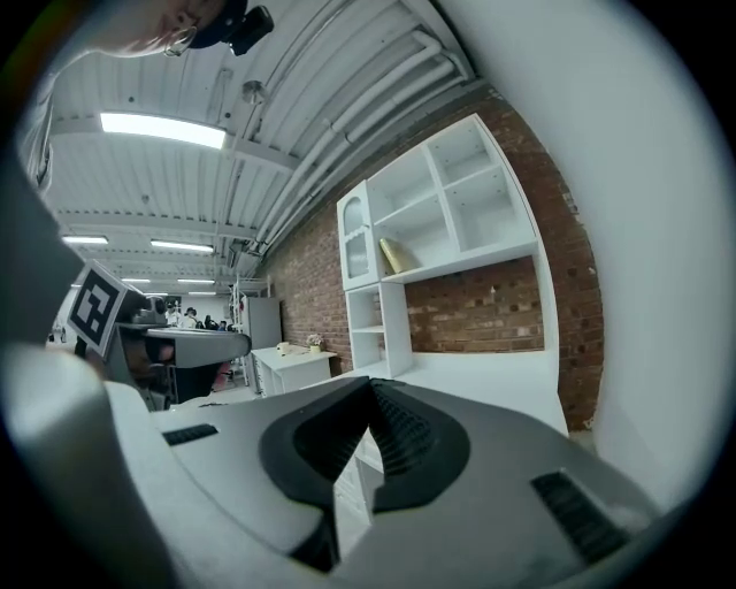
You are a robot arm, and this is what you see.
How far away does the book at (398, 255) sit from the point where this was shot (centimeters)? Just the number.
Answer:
89.0
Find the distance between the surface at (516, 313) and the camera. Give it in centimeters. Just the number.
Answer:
69.9
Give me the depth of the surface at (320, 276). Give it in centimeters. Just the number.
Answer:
190.2
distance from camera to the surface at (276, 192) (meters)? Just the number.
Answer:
2.132
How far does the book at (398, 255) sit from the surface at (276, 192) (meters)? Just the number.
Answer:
2.303
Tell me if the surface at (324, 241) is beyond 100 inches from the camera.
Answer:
No
